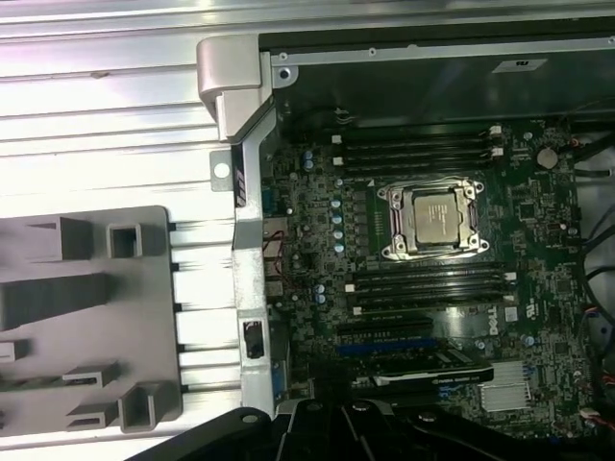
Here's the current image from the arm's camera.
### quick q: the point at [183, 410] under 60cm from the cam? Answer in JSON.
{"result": true}

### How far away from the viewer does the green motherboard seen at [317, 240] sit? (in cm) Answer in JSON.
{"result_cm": 35.7}

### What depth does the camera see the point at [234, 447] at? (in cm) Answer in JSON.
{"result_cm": 9.9}

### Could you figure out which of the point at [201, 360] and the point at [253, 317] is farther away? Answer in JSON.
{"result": "point at [201, 360]"}

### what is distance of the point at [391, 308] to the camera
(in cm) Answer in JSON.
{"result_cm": 35.4}

